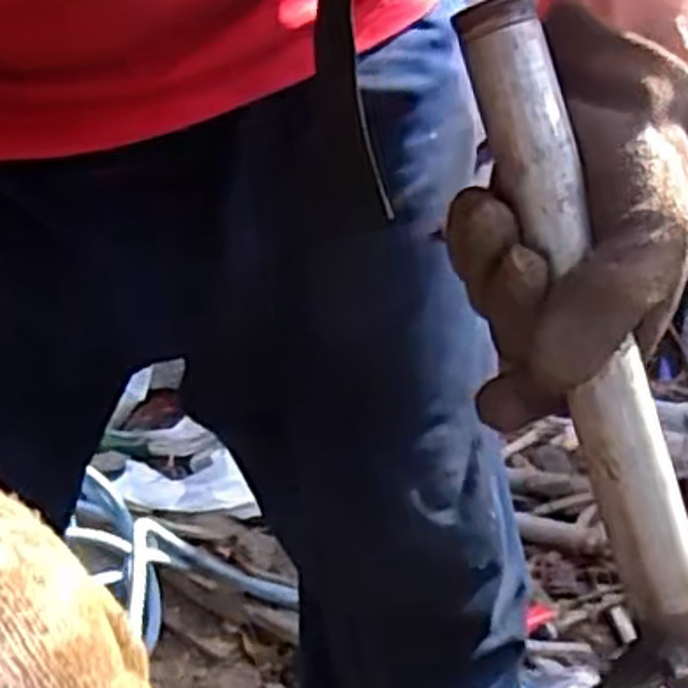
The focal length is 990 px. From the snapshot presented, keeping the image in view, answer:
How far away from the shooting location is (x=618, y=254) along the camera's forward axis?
0.39 m

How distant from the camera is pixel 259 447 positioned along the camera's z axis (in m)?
0.59

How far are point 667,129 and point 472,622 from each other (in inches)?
11.51

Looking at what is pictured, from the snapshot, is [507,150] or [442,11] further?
[442,11]

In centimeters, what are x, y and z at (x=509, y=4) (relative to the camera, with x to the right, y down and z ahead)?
(6.4, -13.1, 38.4)

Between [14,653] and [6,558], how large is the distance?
25 millimetres

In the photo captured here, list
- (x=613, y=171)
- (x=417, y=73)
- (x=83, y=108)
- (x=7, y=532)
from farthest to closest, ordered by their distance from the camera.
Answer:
(x=417, y=73)
(x=83, y=108)
(x=613, y=171)
(x=7, y=532)

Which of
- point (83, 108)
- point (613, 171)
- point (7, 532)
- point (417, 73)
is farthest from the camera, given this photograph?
point (417, 73)

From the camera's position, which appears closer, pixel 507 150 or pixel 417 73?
pixel 507 150

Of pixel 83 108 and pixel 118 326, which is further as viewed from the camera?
pixel 118 326

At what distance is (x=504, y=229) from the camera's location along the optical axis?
1.304 ft

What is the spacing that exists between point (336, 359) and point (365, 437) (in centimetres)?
4.6

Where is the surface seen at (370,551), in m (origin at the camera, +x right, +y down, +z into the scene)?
(0.014, 0.114, 0.555)

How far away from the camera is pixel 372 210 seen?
1.788 feet

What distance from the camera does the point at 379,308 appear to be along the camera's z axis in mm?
552

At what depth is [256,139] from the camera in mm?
553

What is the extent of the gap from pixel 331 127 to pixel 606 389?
0.23 m

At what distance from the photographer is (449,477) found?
0.55 m

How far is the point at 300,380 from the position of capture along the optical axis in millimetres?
562

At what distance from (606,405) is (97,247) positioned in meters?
0.30

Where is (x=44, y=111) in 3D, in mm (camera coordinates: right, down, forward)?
(-140, -109, 453)

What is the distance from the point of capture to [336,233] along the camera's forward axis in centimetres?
55.3

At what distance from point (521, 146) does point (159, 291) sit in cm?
25.4
